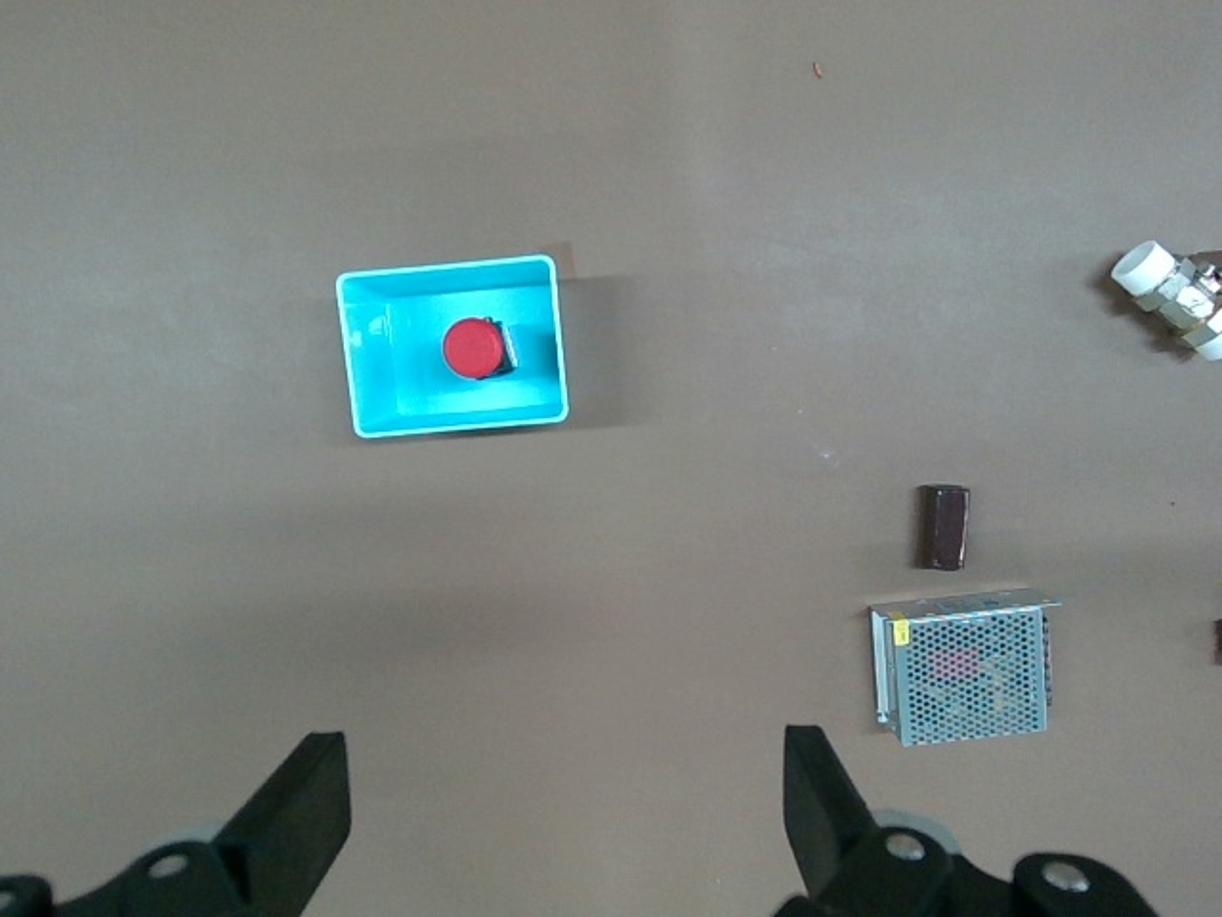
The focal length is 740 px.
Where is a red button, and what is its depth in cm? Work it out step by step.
Position in the image: (472, 344)
Opposite edges: (443, 348), (505, 348)
Apparent size = 505 - 443 = 62 px
Physical size: about 3.9 cm
Depth = focal length * physical size / apparent size = 740 * 3.9 / 62 = 46.5 cm
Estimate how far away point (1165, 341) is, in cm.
54.4
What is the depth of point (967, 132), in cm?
52.7
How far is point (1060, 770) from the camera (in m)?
0.591
